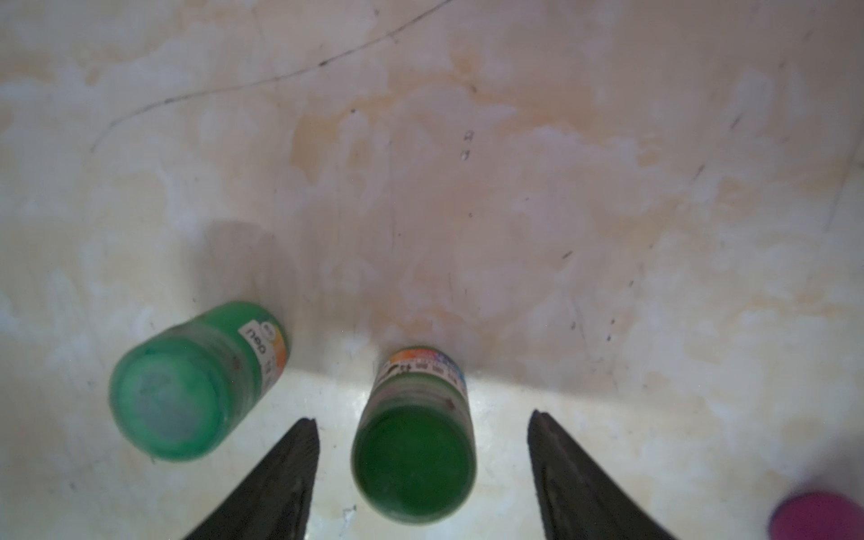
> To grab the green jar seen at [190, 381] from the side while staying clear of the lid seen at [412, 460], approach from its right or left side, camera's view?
Left.
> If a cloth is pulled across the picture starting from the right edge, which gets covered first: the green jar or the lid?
The lid.
